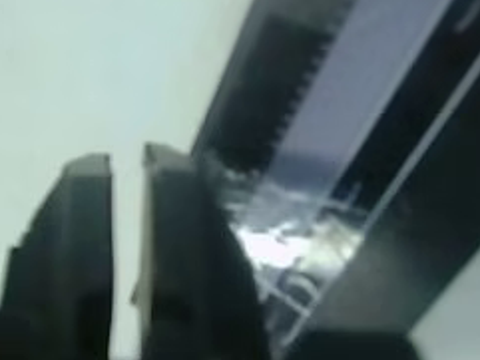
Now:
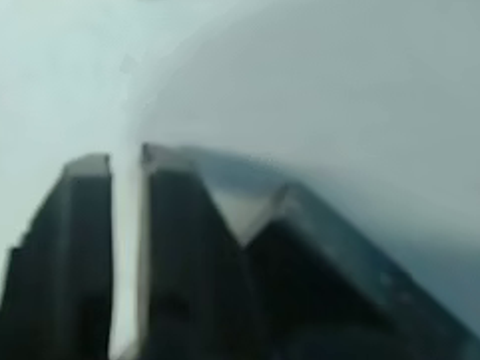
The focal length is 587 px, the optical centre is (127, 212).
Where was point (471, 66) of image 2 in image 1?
out of view
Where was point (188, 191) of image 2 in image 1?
on the gripper
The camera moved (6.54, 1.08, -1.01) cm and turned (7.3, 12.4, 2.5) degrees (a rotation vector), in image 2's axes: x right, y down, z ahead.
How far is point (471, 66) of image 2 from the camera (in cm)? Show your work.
Same point in image 1: out of view, so can't triangulate
Depth by eye ≈ 10.3 cm
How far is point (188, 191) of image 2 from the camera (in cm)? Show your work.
Same point in image 1: it moves with the camera, so can't triangulate
Depth by eye ≈ 9.0 cm
